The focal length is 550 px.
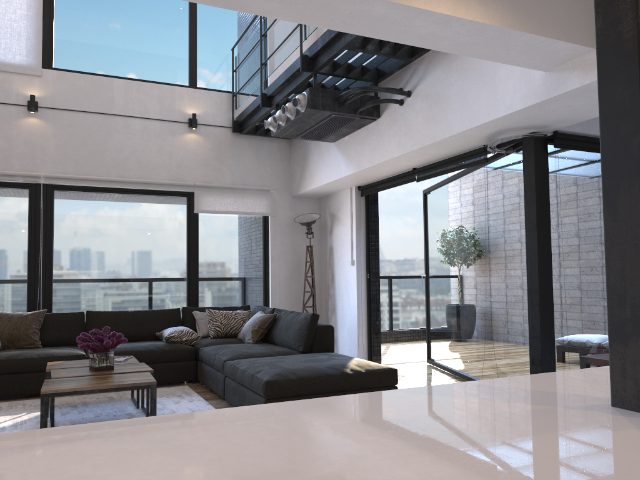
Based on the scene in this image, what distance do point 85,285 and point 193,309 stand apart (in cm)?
124

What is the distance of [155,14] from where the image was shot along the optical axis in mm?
6610

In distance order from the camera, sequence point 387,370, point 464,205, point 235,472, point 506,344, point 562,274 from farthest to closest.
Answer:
point 464,205
point 506,344
point 562,274
point 387,370
point 235,472

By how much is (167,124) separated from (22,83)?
1.53 meters

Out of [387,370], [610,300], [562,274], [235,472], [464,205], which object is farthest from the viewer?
[464,205]

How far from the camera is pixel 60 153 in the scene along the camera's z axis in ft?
19.8

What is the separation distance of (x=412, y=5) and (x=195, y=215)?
460cm

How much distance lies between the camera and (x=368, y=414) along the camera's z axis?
110 centimetres

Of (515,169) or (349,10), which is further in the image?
(515,169)

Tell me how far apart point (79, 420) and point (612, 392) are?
12.2ft

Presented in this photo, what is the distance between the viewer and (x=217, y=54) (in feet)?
22.7

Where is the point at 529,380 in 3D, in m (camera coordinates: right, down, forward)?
(0.55, 0.34, 1.44)

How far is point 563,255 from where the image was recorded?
4.22m

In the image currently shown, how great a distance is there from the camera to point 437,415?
3.56 feet

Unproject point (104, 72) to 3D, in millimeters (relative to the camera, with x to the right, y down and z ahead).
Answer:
(-2460, -2015, 6332)

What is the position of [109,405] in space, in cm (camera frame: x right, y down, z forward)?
(-166, 124, 436)

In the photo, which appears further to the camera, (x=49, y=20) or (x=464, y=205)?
(x=49, y=20)

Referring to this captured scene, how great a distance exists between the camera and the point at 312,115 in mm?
5024

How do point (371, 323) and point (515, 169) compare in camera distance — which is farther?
point (371, 323)

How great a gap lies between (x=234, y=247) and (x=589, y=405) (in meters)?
5.95

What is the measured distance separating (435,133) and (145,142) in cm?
359

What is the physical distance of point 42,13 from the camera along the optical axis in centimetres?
606

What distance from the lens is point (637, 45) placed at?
3.61 feet
